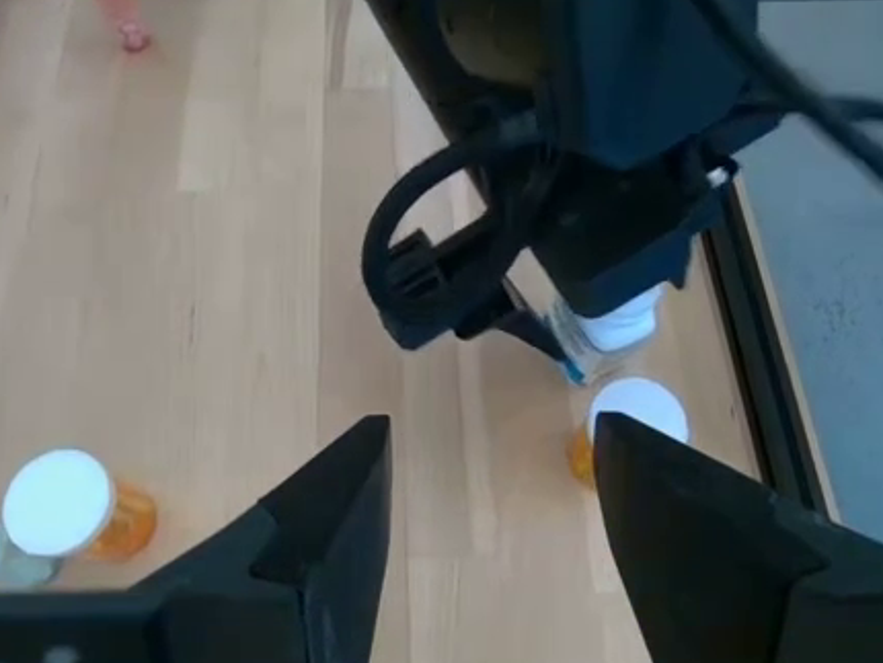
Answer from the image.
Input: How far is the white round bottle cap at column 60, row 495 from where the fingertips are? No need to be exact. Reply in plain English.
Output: From the fingertips, the distance to the white round bottle cap at column 60, row 495 comes to 25 centimeters.
